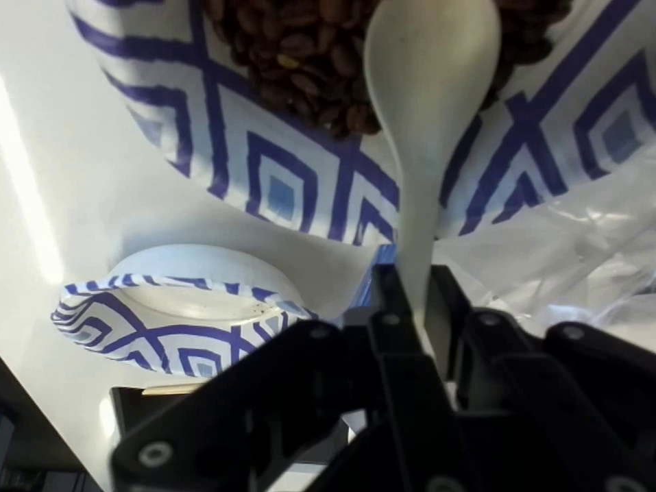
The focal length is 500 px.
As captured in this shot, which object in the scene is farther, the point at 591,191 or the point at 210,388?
the point at 591,191

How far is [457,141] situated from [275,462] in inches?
4.03

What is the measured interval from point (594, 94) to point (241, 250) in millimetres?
173

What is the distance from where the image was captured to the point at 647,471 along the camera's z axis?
0.237ft

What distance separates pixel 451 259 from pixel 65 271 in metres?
0.214

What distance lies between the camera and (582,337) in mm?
118

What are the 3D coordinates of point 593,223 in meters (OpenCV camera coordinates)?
(0.105, -0.009, 0.201)

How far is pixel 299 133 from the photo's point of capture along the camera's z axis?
150 mm

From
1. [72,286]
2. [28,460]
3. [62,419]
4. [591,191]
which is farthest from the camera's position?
[28,460]

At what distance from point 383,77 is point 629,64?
64 mm

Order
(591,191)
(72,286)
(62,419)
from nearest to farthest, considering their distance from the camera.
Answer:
1. (591,191)
2. (72,286)
3. (62,419)

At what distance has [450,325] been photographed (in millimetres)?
139

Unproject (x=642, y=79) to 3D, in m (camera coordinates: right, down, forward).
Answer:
(0.083, -0.044, 0.134)

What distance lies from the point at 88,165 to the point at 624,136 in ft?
0.626

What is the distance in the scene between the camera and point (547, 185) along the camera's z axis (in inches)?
5.96

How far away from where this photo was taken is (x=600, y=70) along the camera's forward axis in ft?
0.453

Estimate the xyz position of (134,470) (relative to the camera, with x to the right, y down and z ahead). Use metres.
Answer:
(-0.030, 0.035, 0.078)

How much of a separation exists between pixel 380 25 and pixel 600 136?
0.069 meters

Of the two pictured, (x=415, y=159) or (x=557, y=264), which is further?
(x=557, y=264)

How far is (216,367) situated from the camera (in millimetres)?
332

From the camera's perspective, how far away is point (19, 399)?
415.4 cm

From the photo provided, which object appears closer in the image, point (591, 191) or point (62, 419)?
point (591, 191)

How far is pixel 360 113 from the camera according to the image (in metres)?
0.150
